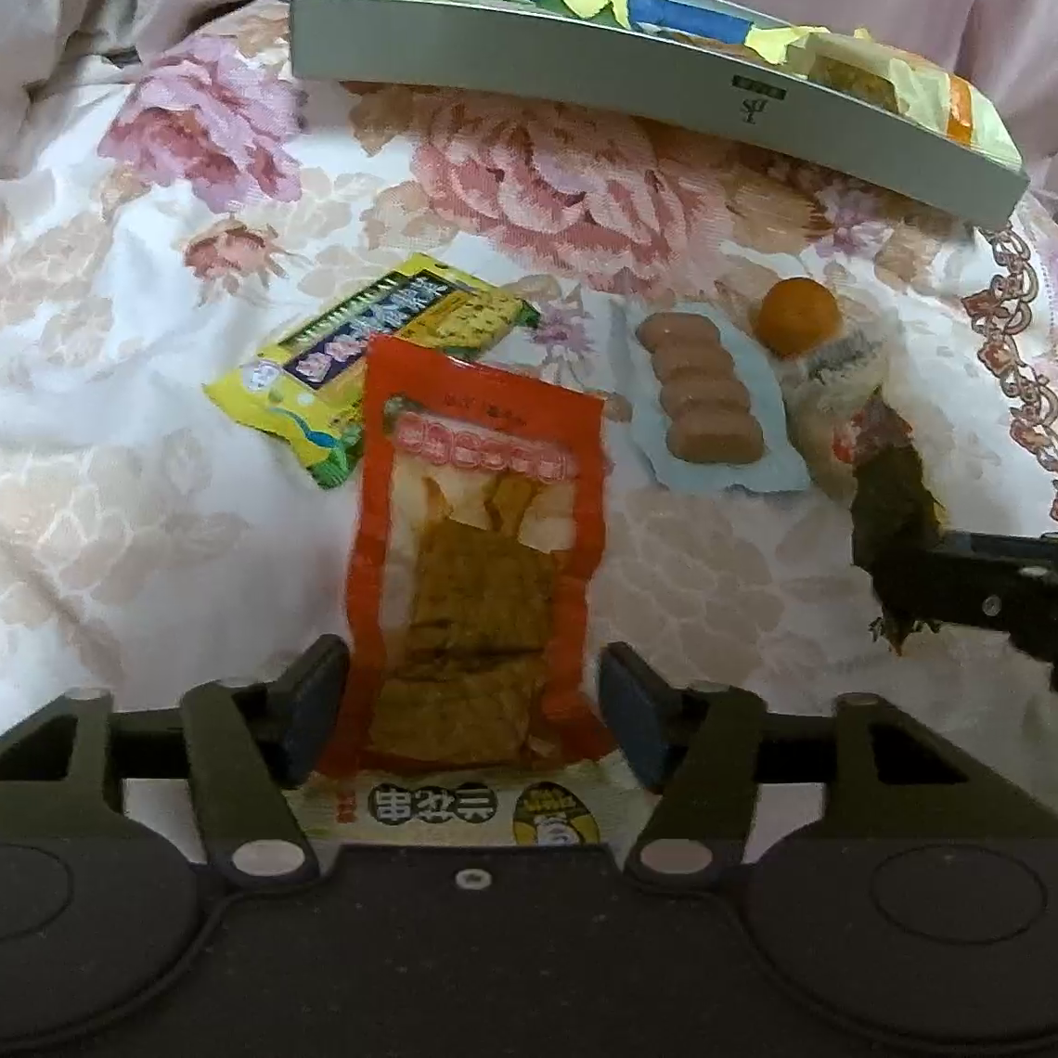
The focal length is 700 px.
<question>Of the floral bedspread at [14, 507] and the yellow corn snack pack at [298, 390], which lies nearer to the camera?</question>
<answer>The floral bedspread.</answer>
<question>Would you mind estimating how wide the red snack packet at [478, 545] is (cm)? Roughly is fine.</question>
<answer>Around 6 cm.</answer>
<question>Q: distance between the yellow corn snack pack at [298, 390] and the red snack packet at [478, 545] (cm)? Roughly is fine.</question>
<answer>Around 7 cm.</answer>
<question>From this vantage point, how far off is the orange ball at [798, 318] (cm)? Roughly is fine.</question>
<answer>Around 25 cm.</answer>
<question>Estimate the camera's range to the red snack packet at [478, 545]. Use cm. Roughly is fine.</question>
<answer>Around 18 cm.</answer>
